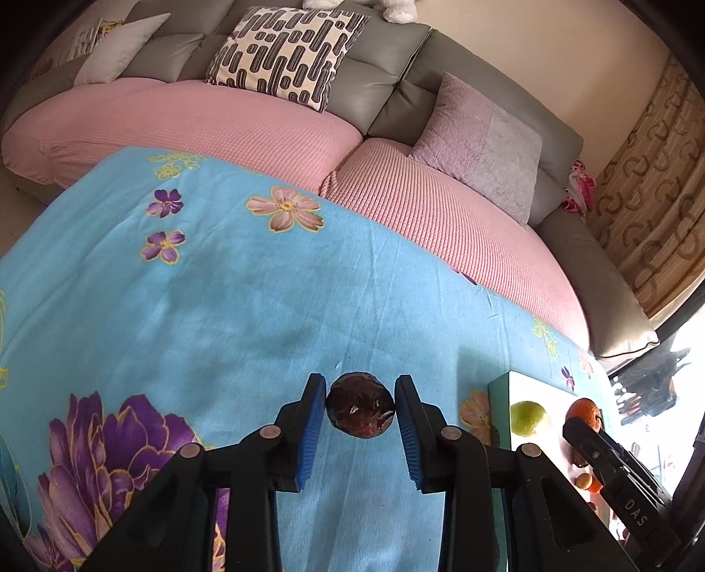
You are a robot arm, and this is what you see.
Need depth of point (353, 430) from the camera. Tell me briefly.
From the viewpoint of this photo, point (353, 430) is 115mm away.
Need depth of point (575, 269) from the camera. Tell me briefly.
From the viewpoint of this photo, point (575, 269) is 654mm away.
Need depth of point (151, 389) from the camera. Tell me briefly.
From the viewpoint of this photo, point (151, 389) is 132mm away.
